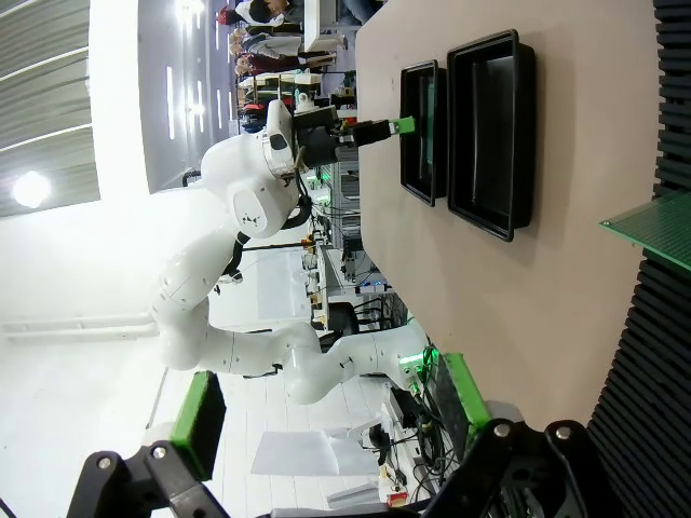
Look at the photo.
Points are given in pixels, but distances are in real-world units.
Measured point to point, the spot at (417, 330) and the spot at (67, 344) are 533 cm apart.
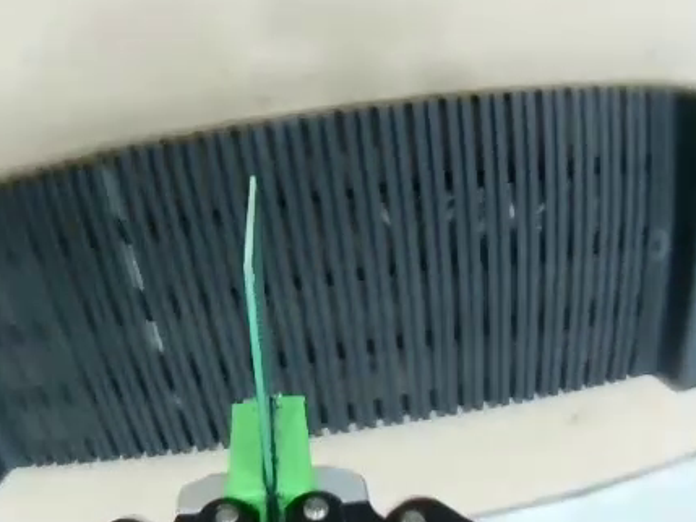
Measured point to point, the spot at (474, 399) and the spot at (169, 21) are 25 cm apart.
